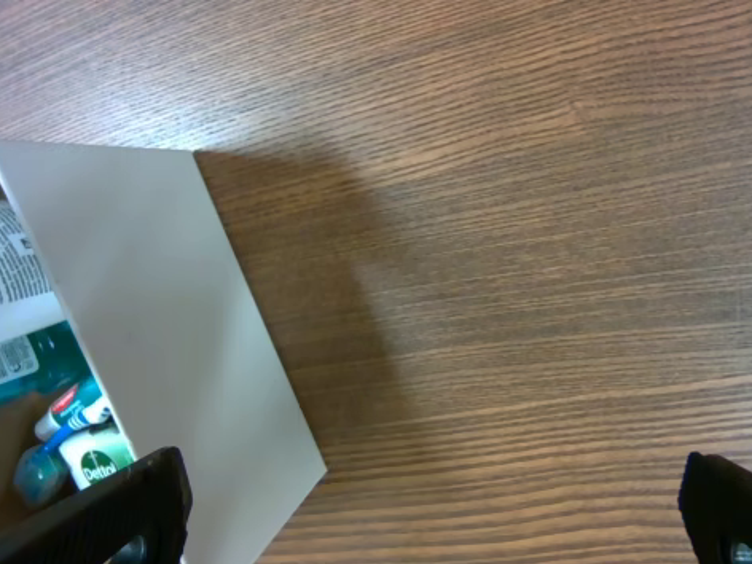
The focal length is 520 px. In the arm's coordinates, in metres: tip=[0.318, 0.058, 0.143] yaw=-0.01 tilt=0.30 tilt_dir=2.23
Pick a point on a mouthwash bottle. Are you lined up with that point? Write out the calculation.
Mouthwash bottle: at (35, 364)
Going straight down, the gripper lands at: (510, 296)
Offset right in the picture ≈ -0.233 m
Offset up in the picture ≈ -0.036 m
Picture right, in the arm's axes = (cos(yaw), sin(yaw)) = (cos(-0.01), sin(-0.01)) = (1.000, -0.010)
Picture up, in the arm's axes = (-sin(yaw), cos(yaw)) = (0.010, 1.000)
Move = offset right × picture right + offset up × picture up = -0.233 × (1.000, -0.010) + (-0.036) × (0.010, 1.000) = (-0.233, -0.034) m
Target = tip + move = (0.318, 0.058) + (-0.233, -0.034) = (0.085, 0.024) m
Length of the move = √((-0.233)² + (-0.034)²) = 0.235 m
Lined up (within 0.02 m)? 0.235 ≥ 0.02, so no
